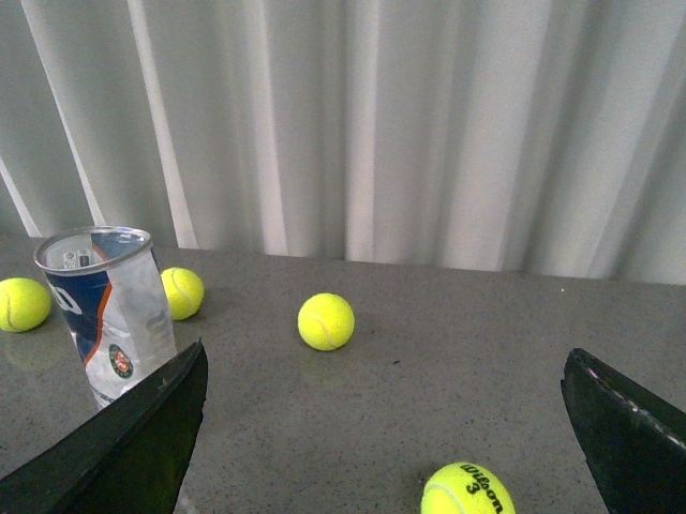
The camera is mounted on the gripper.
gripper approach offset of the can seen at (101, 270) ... 19.0 centimeters.
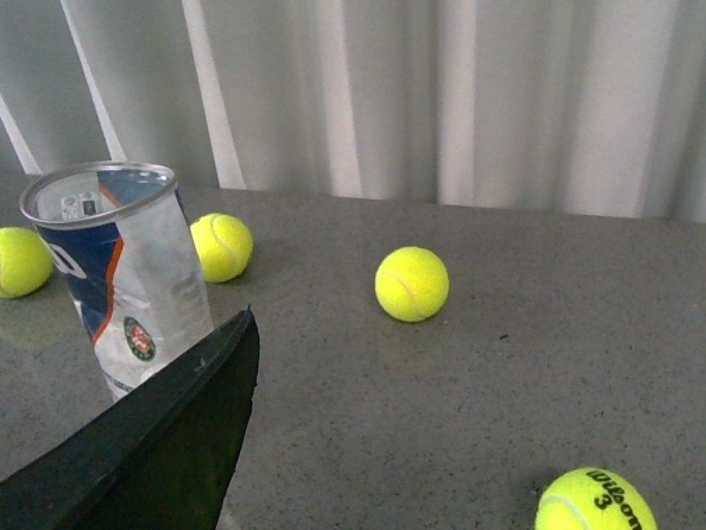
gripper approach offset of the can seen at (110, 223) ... 17.3 centimeters.
